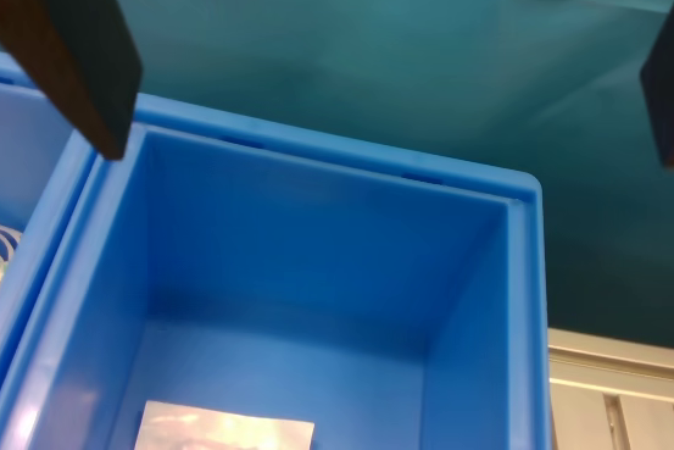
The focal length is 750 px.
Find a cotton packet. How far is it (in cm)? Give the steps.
Location: (221, 427)
Edges: (140, 425), (313, 425)
Apparent size = 313 − 140 = 173 px
Real size ≈ 7.4 cm
Depth = focal length × real size ÷ apparent size = 750 × 7.4 ÷ 173 = 32.1 cm
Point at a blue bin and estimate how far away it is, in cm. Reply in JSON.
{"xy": [484, 267], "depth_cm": 28.8}
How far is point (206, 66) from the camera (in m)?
0.449
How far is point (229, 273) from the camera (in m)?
0.338
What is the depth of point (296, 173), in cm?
27.2
